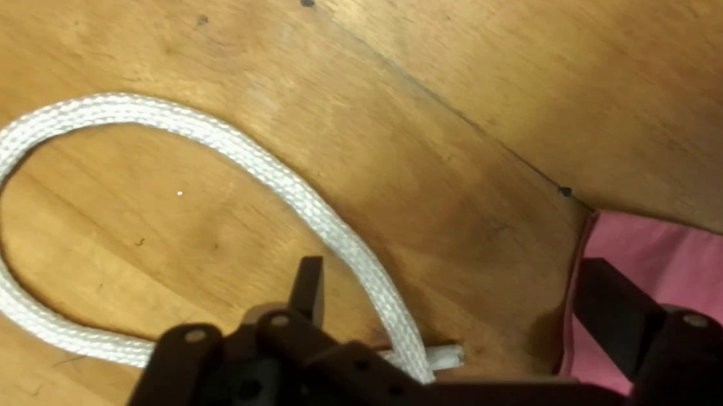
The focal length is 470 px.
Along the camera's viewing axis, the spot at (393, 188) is 0.220 m out.
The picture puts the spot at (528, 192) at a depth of 0.218 m.
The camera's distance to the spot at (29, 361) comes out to 0.249 m.
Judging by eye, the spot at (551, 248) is 0.224 m from the camera.
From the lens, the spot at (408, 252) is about 0.227 m away.
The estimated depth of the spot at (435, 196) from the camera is 0.220 m.
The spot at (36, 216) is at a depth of 0.230 m.
